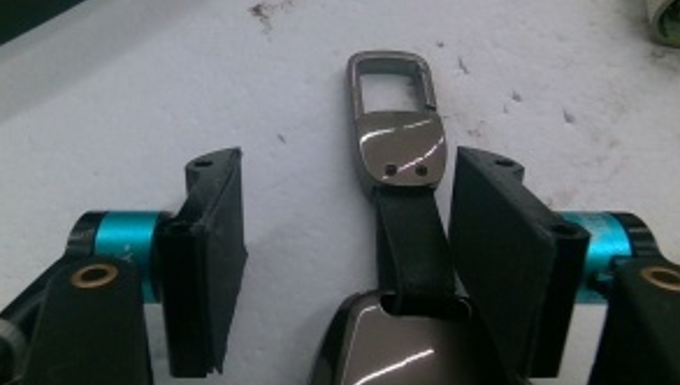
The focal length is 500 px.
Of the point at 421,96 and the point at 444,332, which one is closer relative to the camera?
the point at 444,332

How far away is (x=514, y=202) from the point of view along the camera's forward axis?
0.077 meters

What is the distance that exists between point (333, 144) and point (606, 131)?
7.1cm

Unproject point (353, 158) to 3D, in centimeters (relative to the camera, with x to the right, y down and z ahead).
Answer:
(0.3, -0.8, 11.8)

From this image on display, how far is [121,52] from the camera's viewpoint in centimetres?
12.6

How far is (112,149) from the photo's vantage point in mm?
111

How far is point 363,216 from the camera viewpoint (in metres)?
0.112

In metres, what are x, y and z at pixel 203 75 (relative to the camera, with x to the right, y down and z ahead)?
(-0.035, -0.030, 0.126)

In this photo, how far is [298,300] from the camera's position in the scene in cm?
10.0

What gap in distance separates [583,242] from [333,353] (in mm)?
42

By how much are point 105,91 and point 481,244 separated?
0.094 metres

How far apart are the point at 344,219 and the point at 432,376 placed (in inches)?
1.71

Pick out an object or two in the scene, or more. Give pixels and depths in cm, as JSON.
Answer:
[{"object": "car key fob", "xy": [416, 381], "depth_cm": 7.5}]

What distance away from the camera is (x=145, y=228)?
6.9 cm

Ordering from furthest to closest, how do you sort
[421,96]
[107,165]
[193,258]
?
[421,96] → [107,165] → [193,258]

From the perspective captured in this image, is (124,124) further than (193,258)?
Yes

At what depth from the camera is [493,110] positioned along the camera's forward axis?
132mm

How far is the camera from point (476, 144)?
0.126 metres
